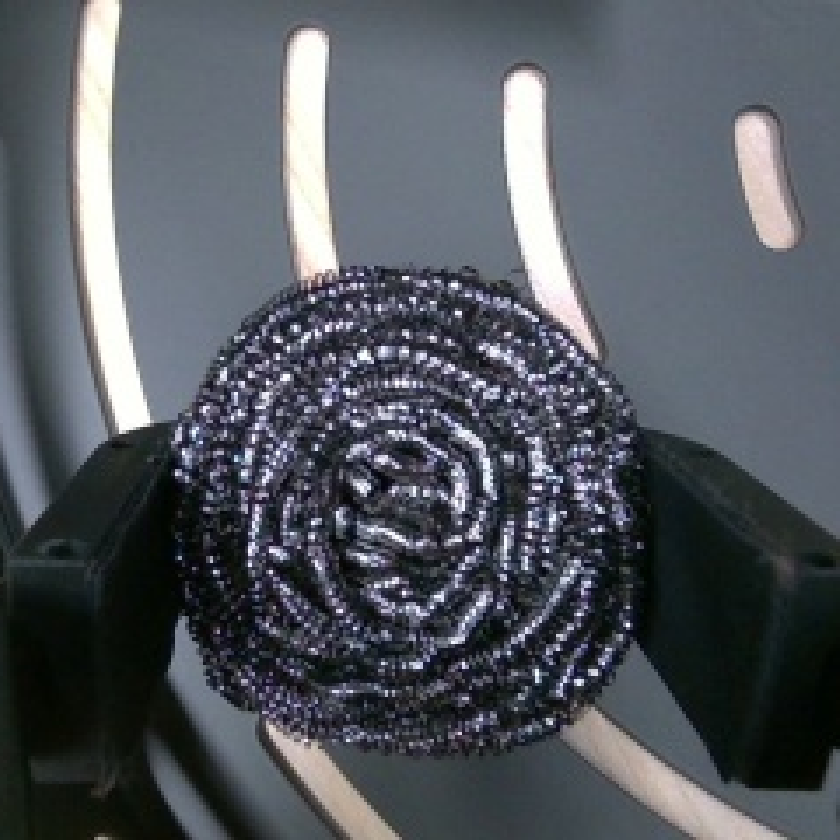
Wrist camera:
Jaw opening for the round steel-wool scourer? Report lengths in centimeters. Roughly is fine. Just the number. 5
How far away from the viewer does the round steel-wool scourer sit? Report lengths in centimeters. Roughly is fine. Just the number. 7
